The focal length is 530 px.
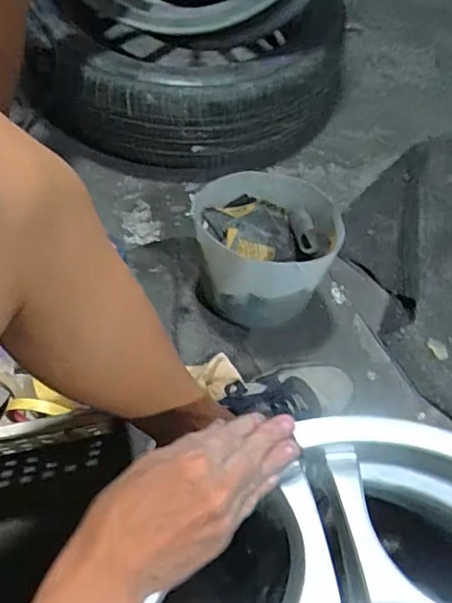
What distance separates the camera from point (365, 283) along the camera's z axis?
0.75 m

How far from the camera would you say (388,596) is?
393 millimetres

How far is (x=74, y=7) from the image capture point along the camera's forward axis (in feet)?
2.68

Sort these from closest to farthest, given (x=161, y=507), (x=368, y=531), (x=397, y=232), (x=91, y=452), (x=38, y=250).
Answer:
1. (x=38, y=250)
2. (x=161, y=507)
3. (x=368, y=531)
4. (x=91, y=452)
5. (x=397, y=232)

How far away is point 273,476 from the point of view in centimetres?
40.1

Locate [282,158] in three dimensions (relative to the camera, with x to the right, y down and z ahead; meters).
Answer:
(0.093, -0.235, 0.872)

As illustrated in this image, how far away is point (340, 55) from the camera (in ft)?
3.09

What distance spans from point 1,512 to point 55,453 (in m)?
0.08

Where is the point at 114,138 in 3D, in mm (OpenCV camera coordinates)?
(-168, -245, 802)

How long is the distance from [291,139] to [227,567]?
62.4 centimetres

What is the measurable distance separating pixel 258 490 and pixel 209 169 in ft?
1.91

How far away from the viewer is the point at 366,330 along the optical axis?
723 millimetres

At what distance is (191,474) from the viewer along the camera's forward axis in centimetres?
33.1

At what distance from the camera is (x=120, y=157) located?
2.730 ft

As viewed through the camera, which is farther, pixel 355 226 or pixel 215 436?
pixel 355 226

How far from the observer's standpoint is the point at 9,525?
22.73 inches

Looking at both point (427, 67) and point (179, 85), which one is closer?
point (179, 85)

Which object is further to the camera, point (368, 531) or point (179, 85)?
point (179, 85)

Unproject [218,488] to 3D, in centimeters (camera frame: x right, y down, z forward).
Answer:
(-0.5, 11.8, 33.2)

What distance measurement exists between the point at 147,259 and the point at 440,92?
65.8 cm

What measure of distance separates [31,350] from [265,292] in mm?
347

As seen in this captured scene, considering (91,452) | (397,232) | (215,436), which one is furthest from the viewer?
(397,232)

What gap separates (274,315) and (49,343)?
38.7 centimetres
